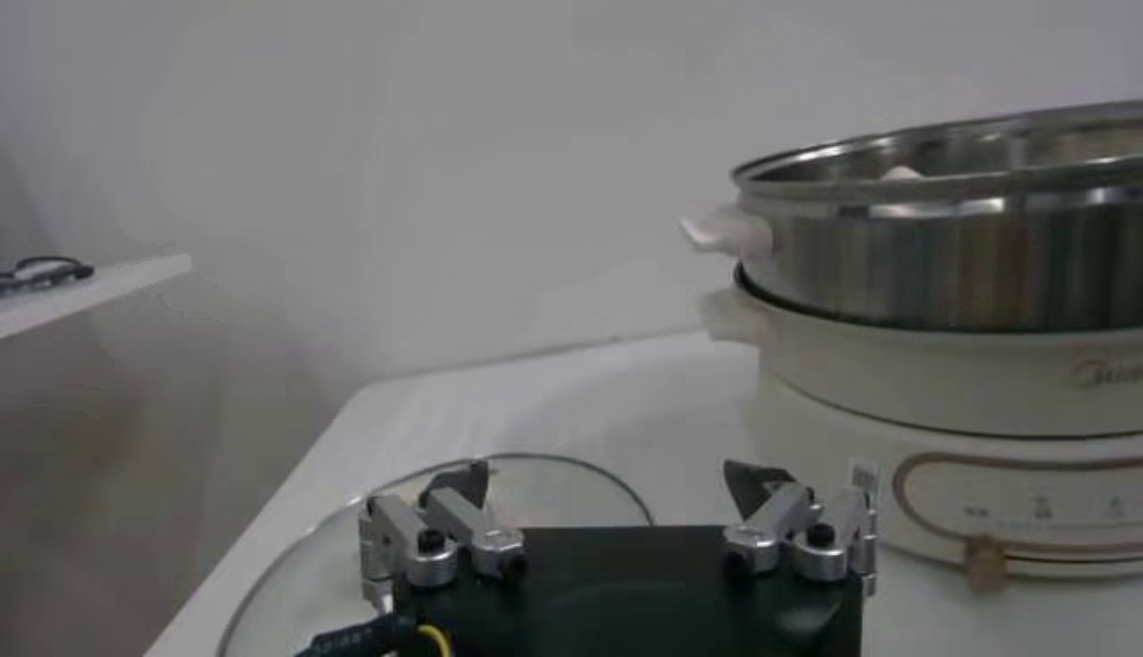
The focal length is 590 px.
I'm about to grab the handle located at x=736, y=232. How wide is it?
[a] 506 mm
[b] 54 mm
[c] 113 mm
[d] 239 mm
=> [b]
